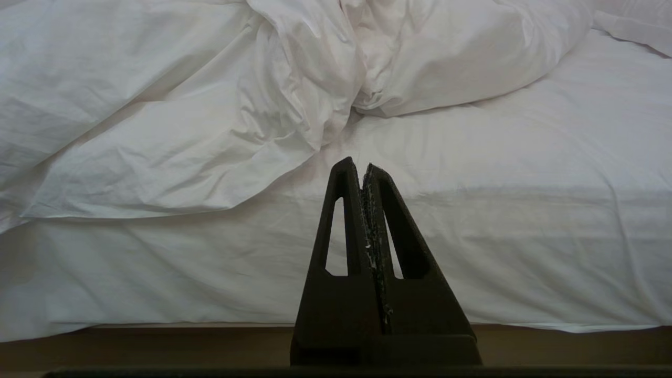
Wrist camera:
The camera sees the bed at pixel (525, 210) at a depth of 0.382 meters.
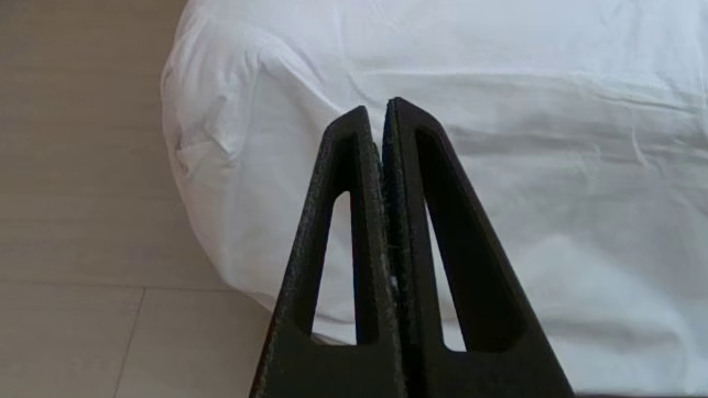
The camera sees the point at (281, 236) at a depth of 0.543 meters.
